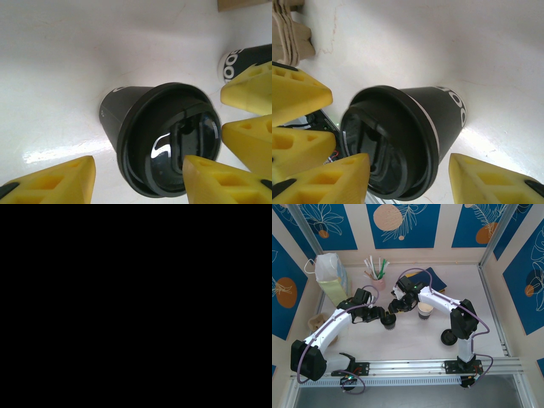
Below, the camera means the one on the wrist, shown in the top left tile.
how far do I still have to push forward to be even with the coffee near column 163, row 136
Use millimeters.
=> 12 mm.
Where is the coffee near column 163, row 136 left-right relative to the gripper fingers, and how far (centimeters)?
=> Right 1.5 cm.
